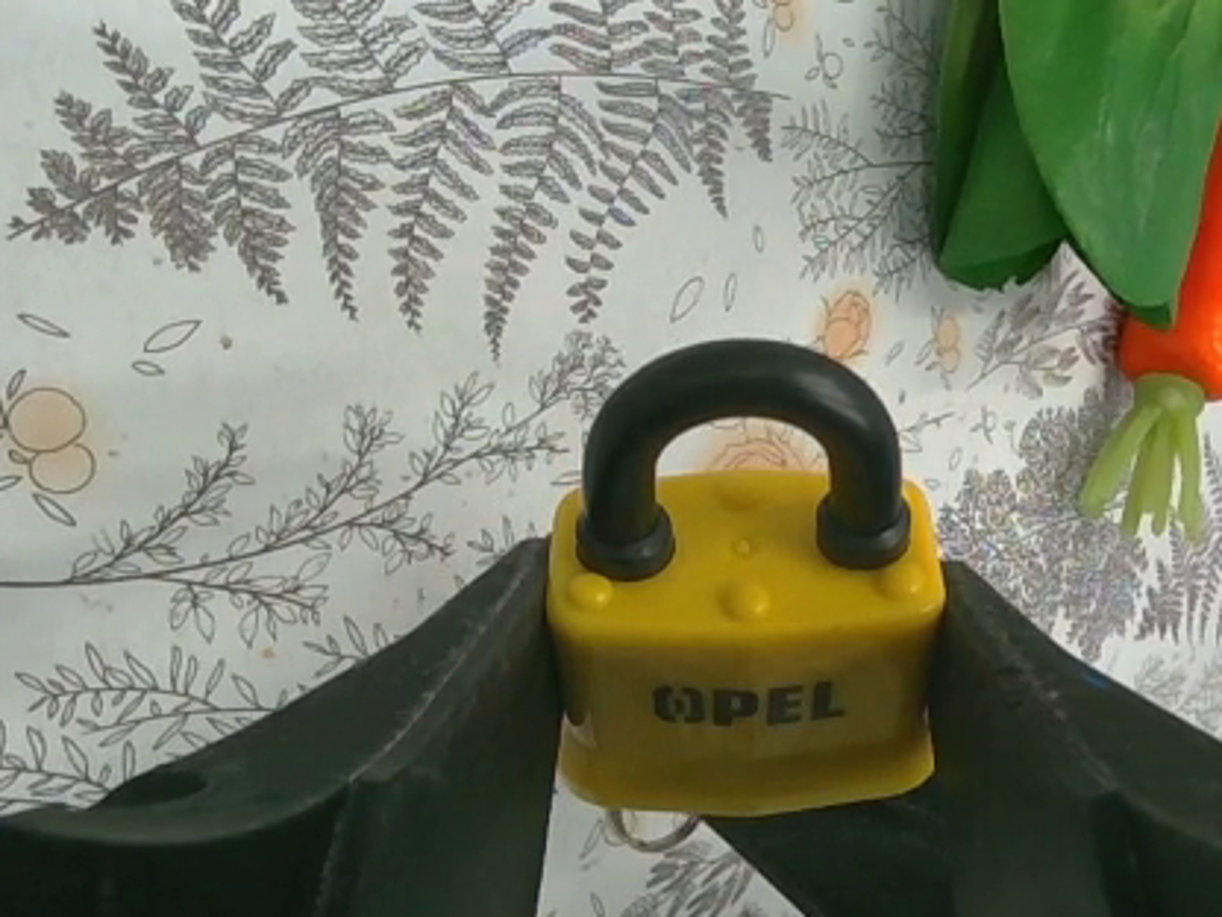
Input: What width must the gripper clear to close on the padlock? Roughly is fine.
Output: 4 cm
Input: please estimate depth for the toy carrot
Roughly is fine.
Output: 38 cm
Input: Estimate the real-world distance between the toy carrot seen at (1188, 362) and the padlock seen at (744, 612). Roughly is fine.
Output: 29 cm
